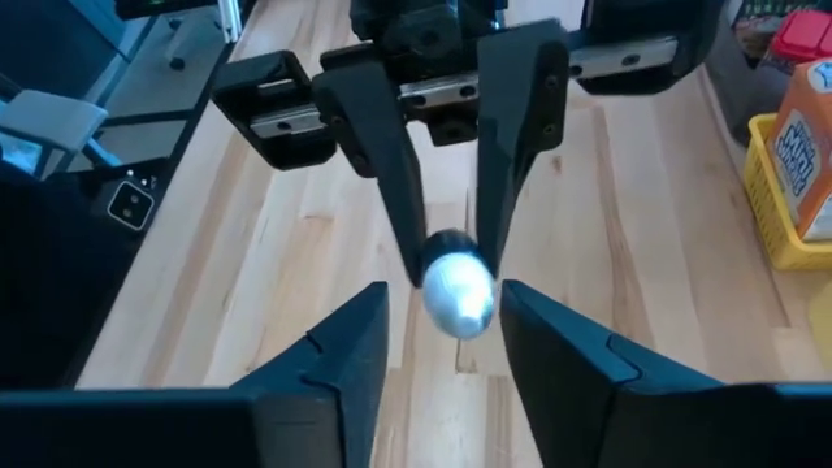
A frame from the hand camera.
**Question:** What distance lies between the yellow tray @ (x=796, y=255) and the tips of the gripper (cm)?
**Answer:** 29.2 centimetres

